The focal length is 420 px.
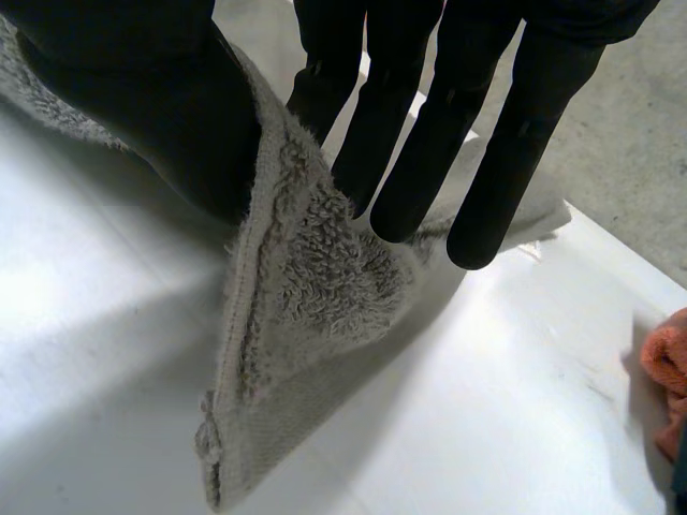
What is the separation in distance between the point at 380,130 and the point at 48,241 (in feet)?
0.37

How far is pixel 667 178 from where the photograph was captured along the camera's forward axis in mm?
497

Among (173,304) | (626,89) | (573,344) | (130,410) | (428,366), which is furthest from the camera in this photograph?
(626,89)

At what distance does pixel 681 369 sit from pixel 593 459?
0.09m

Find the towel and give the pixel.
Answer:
[312, 291]

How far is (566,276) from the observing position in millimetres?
328

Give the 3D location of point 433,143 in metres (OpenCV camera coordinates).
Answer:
(0.028, -0.033, 0.127)

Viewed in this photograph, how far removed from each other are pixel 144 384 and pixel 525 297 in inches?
8.89

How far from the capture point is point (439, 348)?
0.19m

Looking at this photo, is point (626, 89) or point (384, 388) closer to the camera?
point (384, 388)

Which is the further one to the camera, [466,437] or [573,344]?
[573,344]

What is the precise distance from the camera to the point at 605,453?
7.54 inches

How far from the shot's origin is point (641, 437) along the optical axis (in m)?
0.21

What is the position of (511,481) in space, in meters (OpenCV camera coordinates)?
(0.064, 0.084, 0.156)

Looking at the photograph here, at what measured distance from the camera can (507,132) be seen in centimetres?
11.8

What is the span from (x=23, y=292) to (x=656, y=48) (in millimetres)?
615

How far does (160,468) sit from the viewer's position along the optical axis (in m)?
0.10

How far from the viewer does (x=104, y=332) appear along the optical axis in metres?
0.12
